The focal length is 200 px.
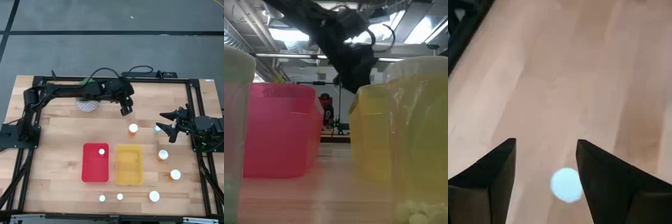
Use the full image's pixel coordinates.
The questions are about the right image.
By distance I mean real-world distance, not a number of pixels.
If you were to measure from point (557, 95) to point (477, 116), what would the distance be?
0.110 meters

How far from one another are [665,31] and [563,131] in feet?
0.712

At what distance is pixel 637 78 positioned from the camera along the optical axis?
28.7cm

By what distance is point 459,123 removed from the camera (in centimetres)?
24.8

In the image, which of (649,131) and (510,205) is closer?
(510,205)

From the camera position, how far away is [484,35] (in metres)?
0.310

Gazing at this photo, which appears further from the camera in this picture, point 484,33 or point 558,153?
point 484,33

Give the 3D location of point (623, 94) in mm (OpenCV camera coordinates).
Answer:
(80, -23, 276)

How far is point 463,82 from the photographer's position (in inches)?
10.76

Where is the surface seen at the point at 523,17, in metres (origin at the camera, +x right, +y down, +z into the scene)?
(-0.060, -0.156, 0.328)

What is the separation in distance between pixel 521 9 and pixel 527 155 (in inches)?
9.71

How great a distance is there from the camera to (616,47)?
30.7cm

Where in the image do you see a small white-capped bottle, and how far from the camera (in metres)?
[565, 185], 0.168 metres

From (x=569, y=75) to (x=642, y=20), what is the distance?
151 mm

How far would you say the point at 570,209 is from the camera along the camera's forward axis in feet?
0.708

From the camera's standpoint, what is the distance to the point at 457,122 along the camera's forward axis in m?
0.248

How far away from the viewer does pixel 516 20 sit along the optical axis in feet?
1.065

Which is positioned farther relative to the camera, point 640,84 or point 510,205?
point 640,84
